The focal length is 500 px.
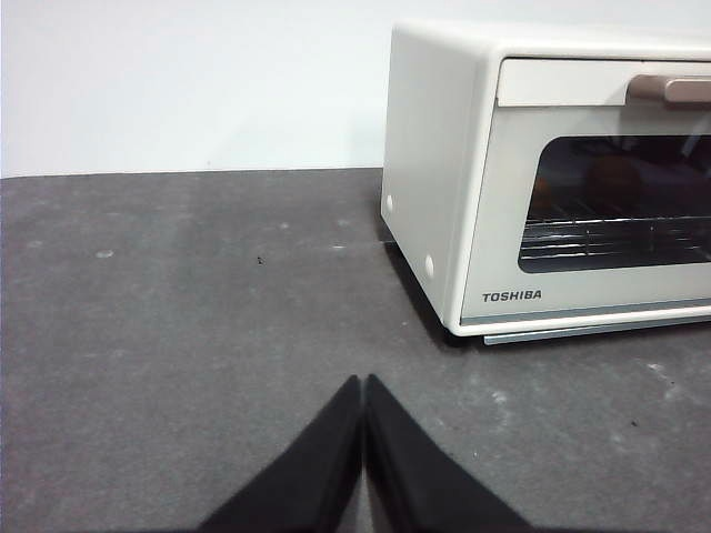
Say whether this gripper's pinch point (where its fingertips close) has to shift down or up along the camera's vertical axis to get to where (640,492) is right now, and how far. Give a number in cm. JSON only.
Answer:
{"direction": "down", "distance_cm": 9.0}

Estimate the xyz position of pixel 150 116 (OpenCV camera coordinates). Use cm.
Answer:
(-28.1, -19.9, 66.8)

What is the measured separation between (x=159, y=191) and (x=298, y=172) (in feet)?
0.632

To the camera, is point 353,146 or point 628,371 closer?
point 628,371

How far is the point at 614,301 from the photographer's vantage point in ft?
1.167

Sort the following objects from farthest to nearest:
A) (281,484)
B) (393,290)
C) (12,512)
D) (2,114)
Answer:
(2,114) > (393,290) > (12,512) > (281,484)

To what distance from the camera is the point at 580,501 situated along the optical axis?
262mm

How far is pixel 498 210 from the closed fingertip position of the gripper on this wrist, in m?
0.204

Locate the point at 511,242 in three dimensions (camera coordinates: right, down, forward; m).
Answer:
(0.092, -0.015, 0.314)

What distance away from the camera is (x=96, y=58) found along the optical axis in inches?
24.50

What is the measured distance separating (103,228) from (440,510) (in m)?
0.559

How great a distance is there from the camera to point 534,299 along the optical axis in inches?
13.42

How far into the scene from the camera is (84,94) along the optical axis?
0.641 meters

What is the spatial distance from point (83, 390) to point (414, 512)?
317 mm

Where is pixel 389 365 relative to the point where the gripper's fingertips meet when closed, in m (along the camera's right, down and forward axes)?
(0.017, 0.040, 0.230)

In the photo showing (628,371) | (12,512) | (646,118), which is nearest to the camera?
(12,512)

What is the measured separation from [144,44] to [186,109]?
3.42 inches

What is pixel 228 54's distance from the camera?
65.0 cm

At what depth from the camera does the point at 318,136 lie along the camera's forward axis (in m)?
0.727

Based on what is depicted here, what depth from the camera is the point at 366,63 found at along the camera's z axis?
0.690 m

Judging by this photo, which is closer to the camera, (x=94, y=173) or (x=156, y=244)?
(x=156, y=244)

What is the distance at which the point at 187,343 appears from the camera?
0.367 meters

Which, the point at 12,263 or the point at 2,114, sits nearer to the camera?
the point at 12,263

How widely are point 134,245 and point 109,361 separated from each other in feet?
0.616

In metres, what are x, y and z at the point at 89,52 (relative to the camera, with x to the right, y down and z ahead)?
(-0.335, -0.262, 0.618)

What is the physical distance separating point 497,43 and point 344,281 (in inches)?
9.89

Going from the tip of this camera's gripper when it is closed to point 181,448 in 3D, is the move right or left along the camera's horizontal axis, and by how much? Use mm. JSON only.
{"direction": "left", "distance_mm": 103}
